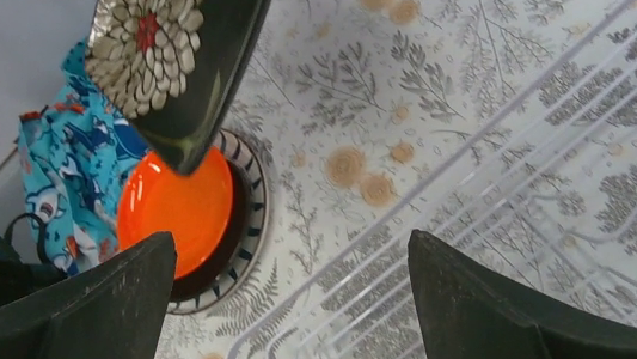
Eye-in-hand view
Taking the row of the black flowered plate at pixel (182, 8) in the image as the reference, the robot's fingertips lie below it.
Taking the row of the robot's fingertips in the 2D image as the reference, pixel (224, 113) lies above it.
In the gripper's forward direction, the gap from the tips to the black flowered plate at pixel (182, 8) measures 18.6 cm.
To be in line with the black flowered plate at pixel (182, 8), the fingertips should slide 7.0 cm to the left.
